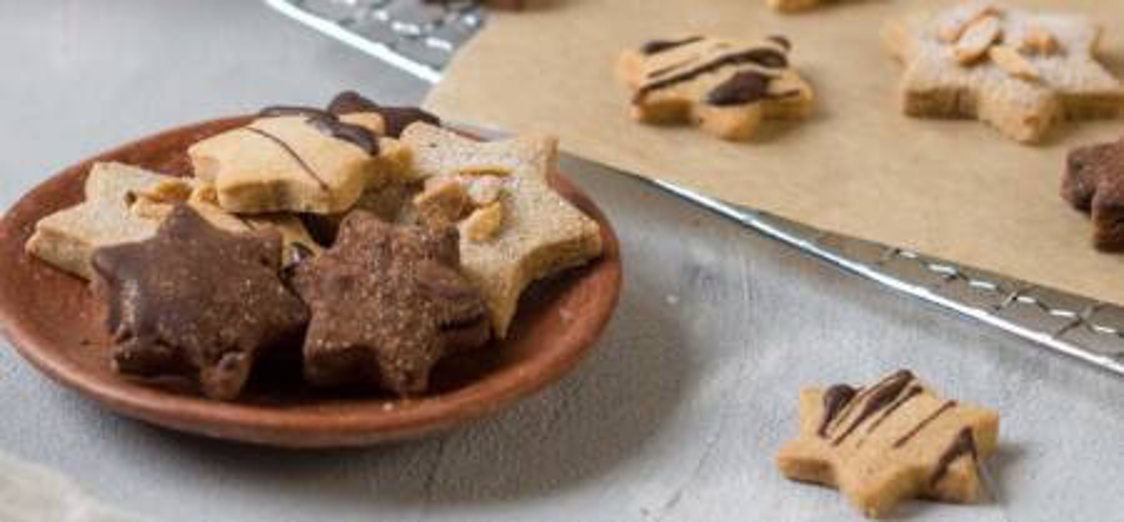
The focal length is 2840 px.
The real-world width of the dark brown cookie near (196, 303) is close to 5 cm.
